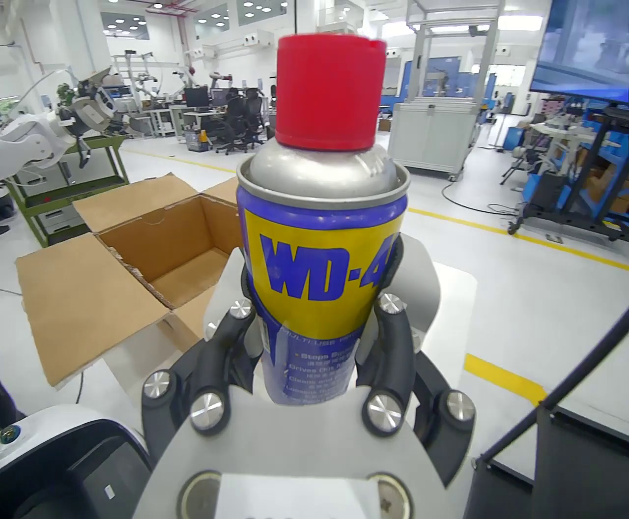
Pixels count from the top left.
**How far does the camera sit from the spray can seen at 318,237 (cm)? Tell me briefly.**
It's about 7.0 centimeters away.

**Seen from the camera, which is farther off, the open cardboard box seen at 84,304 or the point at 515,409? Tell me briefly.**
The point at 515,409 is the farther one.

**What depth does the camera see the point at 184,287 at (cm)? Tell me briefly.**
Its depth is about 51.7 centimeters.

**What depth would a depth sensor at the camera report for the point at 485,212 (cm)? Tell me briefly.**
About 224.8 centimeters.

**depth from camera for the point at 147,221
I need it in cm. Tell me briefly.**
The point at 147,221 sits about 48.2 centimeters away.

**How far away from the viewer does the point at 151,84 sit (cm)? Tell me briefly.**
About 491.4 centimeters.

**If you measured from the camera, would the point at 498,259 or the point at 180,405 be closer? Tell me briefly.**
The point at 180,405 is closest.

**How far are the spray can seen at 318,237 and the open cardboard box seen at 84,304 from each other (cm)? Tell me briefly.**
I'd say 34.2 centimeters.

